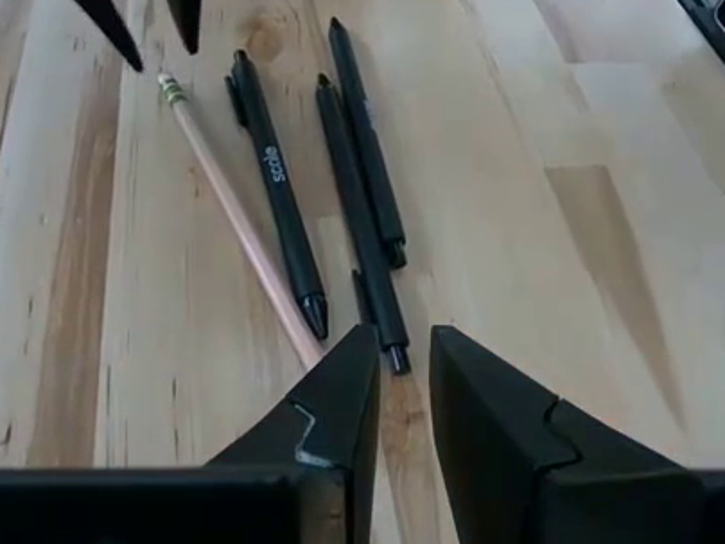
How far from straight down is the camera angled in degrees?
32
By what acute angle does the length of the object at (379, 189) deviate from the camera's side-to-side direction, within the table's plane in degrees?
79
